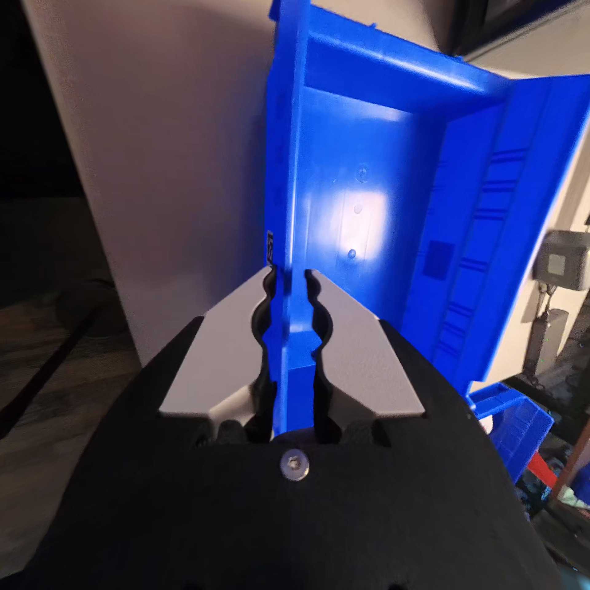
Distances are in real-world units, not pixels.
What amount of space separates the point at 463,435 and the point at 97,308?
113.4 cm

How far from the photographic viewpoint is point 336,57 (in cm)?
13.9

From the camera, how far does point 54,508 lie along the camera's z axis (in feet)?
3.774

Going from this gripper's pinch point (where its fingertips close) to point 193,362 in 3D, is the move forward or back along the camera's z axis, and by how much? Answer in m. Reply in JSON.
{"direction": "back", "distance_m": 0.076}

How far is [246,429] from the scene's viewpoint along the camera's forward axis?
20.7cm

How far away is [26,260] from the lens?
228 mm

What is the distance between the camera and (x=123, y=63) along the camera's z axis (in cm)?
15.4

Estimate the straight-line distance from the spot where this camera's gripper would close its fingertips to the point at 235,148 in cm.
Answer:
11.5

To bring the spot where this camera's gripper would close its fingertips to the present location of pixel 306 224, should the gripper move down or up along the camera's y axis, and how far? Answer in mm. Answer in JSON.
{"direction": "up", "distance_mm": 44}

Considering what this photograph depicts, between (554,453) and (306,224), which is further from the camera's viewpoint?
(554,453)

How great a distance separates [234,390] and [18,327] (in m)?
1.237

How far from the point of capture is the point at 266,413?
0.200 m

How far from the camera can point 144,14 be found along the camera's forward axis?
0.150 m

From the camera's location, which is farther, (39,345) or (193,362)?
(39,345)

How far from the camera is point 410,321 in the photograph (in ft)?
0.913

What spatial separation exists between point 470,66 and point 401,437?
0.753 ft

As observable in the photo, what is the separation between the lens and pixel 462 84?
0.163 metres

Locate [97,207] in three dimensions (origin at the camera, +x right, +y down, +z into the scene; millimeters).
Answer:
(-138, -61, 174)

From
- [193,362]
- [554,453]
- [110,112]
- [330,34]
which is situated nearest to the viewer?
[193,362]

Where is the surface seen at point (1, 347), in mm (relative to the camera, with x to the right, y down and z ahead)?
(-1026, 184, 864)

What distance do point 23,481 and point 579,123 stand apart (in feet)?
6.062

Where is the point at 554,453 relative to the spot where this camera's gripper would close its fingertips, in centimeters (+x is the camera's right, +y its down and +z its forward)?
(350.6, 215.2, 319.4)

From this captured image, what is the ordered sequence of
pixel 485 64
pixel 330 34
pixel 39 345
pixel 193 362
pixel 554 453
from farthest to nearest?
pixel 554 453 → pixel 39 345 → pixel 485 64 → pixel 330 34 → pixel 193 362

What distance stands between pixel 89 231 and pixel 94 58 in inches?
5.50

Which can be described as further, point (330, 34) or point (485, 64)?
point (485, 64)

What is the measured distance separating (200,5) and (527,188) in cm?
25.3

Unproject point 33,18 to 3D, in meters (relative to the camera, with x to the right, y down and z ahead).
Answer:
(-0.144, -0.152, 0.136)
